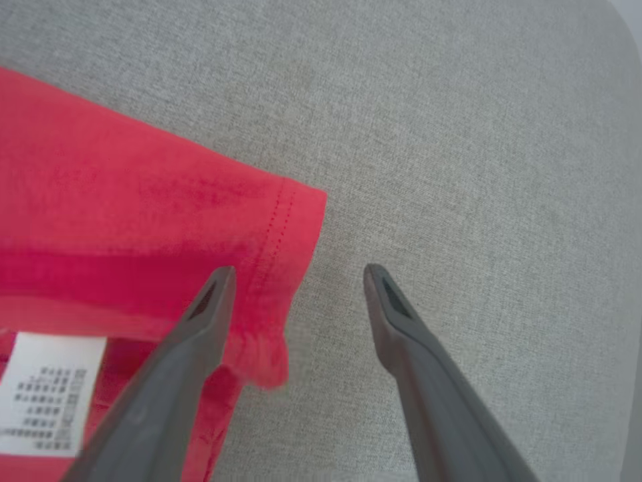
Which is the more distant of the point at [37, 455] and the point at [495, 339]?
the point at [495, 339]
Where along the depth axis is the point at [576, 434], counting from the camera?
approx. 19 cm
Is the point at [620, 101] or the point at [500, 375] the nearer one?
the point at [500, 375]
